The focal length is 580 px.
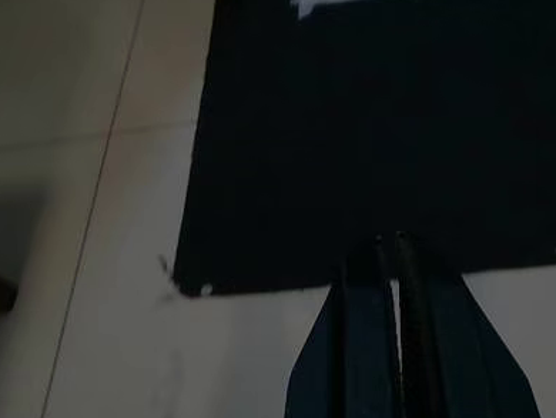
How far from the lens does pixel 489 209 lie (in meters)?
0.833

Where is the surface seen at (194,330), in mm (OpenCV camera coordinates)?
(-120, 178, 870)

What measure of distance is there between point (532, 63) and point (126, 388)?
0.827 meters

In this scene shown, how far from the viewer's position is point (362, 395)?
0.070 m

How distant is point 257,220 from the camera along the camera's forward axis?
0.931 meters

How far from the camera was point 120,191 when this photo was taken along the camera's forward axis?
1.040 metres

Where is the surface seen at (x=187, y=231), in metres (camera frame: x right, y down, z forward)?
(-0.145, 0.037, 0.957)

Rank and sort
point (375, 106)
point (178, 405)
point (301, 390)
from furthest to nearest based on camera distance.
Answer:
1. point (375, 106)
2. point (178, 405)
3. point (301, 390)

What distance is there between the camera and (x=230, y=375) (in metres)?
0.821

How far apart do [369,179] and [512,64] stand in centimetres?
32.7

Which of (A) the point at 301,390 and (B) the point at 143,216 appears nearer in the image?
(A) the point at 301,390

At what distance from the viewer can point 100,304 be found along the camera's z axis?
3.072 feet

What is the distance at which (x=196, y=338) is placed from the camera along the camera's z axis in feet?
2.828

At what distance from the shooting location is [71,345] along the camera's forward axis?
917 mm

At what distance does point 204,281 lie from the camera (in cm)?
90.3

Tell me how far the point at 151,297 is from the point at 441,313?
874 millimetres

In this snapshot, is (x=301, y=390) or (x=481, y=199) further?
(x=481, y=199)

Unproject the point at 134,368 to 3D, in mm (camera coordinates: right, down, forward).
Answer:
(-206, 232, 868)

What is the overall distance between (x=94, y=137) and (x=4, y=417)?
0.500 meters

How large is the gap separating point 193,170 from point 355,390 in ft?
3.164

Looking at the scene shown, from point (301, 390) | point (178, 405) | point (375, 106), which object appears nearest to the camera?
point (301, 390)

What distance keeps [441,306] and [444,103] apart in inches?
36.33
